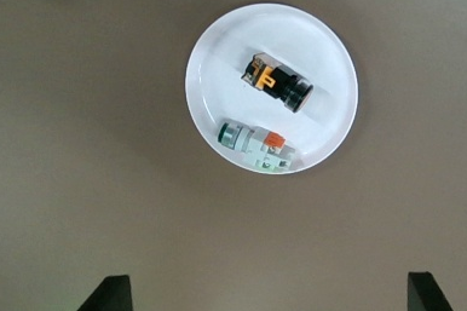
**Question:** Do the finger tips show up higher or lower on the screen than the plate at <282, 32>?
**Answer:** Lower

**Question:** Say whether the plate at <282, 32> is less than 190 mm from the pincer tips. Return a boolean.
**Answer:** False

